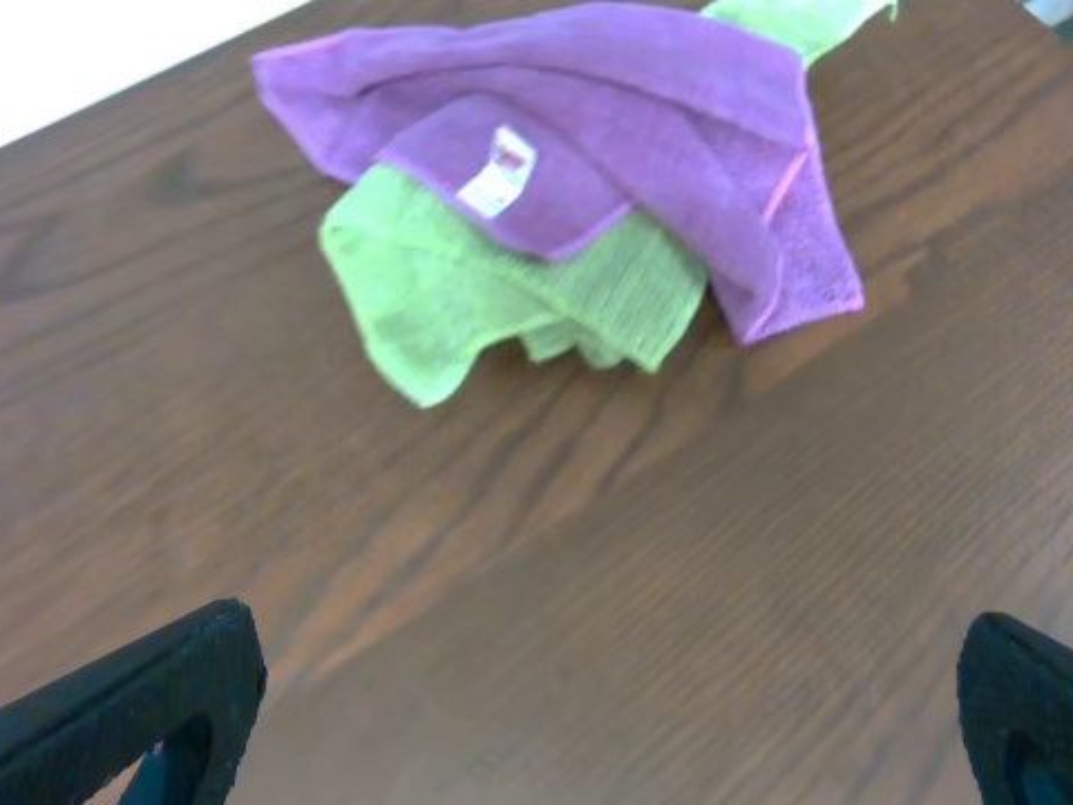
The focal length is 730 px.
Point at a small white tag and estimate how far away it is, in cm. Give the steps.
Location: (495, 171)
Edge pixels: (478, 210), (523, 138)
Span in pixels = √((523 − 478)² + (210 − 138)²) = 85 px
Real span ≈ 3.8 cm
Distance = focal length × real span / span in pixels = 730 × 3.8 / 85 = 32.6 cm
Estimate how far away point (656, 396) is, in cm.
33.2
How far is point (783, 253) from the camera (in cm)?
35.0
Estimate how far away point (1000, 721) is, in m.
0.087
